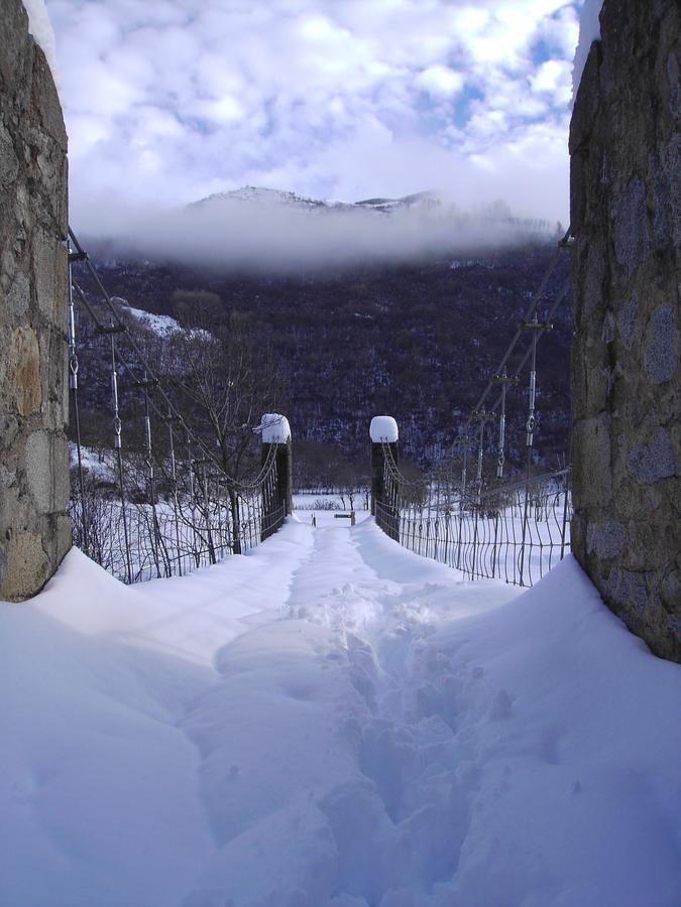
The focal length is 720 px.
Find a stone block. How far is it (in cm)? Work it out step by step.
Pixel: (632, 226)
Edge pixels: (630, 274), (635, 176)
Size in pixels = √((635 − 630)² + (274 − 176)²) = 98 px
Physical size ≈ 41.5 cm
Distance = focal length × physical size ÷ size in pixels = 720 × 41.5 ÷ 98 = 304.9 cm
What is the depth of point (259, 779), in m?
2.829
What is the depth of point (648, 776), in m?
2.640
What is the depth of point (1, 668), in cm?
285.0
